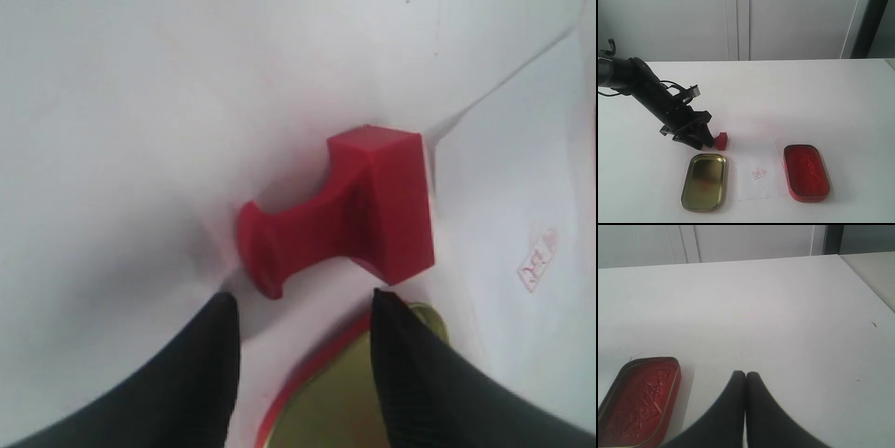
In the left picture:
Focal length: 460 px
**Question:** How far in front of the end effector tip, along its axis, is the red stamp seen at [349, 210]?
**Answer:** About 1.6 centimetres, forward only.

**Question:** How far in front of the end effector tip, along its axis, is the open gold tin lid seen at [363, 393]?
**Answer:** About 2.8 centimetres, forward only.

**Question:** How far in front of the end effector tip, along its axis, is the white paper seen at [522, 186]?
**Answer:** About 8.5 centimetres, forward only.

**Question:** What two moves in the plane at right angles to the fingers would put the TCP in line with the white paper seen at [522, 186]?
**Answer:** 9.4 centimetres to the right and 1.0 centimetres up, then it's aligned.

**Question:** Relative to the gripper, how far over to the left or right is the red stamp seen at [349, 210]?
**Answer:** About 1.3 centimetres to the right, I think.

